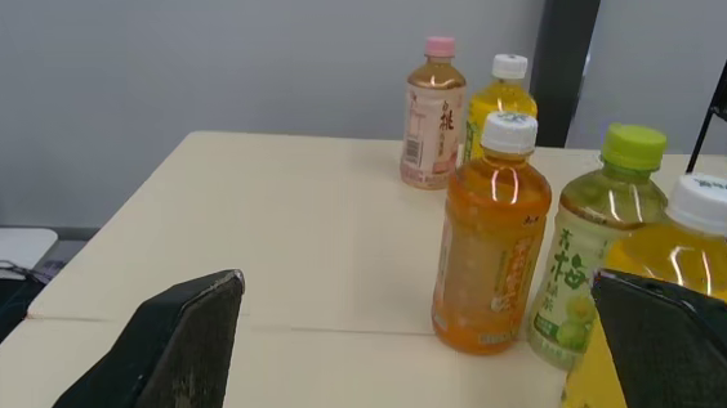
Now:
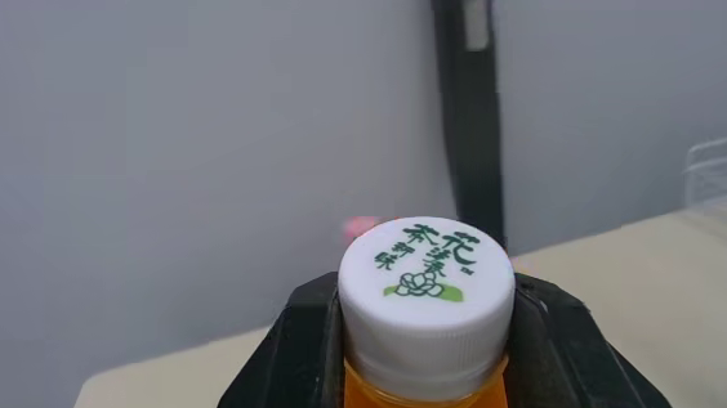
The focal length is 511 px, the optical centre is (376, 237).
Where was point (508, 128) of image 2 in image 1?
[599, 43]
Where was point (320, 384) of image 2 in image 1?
on the gripper
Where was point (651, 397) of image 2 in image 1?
on the gripper
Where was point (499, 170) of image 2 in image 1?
[578, 80]
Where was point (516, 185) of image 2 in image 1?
[590, 102]
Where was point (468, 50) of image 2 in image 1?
out of view
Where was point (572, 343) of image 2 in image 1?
on the gripper
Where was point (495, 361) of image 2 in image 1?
on the gripper
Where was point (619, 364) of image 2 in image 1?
on the gripper
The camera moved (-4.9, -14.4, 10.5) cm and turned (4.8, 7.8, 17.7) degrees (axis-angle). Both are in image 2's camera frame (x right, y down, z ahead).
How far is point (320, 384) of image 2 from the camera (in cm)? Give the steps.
Match in image 1: it moves with the camera, so can't triangulate
Depth ≈ 6.3 cm
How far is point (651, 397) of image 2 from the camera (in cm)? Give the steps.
Match in image 1: it moves with the camera, so can't triangulate
Depth ≈ 6.1 cm
